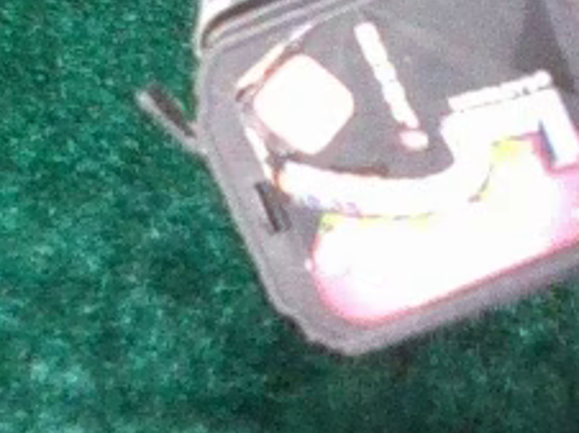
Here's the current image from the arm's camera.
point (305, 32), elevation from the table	8.0 cm
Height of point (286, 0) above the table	7.9 cm
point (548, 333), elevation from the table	0.0 cm
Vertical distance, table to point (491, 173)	8.1 cm
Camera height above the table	23.9 cm
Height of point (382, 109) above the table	8.1 cm
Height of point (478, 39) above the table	8.1 cm
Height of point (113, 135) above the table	0.0 cm
